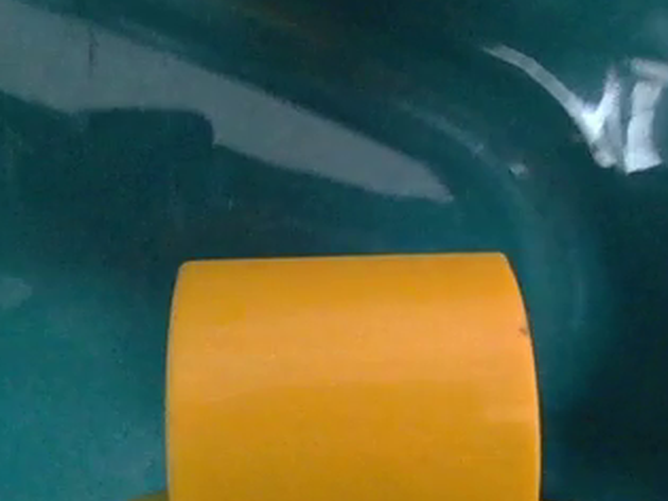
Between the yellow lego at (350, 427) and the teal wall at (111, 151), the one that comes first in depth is the yellow lego.
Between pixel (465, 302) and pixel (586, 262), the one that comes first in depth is pixel (465, 302).
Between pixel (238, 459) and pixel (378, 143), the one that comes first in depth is pixel (238, 459).
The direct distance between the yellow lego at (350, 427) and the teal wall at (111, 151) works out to 0.072 meters.
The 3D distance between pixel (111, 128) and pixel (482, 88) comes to 0.055 meters.
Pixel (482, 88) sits 0.122 meters from the camera.
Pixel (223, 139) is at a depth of 0.129 meters.
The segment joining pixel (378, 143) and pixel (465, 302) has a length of 0.063 meters.
